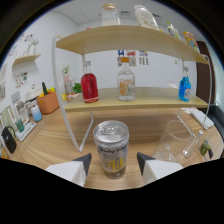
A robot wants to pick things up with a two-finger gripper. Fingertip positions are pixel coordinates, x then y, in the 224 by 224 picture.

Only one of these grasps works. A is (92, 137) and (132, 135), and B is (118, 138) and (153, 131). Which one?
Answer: A

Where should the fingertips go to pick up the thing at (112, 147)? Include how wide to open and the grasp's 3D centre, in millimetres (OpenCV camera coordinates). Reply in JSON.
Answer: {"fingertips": [[90, 145], [133, 141]], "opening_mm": 72, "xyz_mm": [0, 52, 139]}

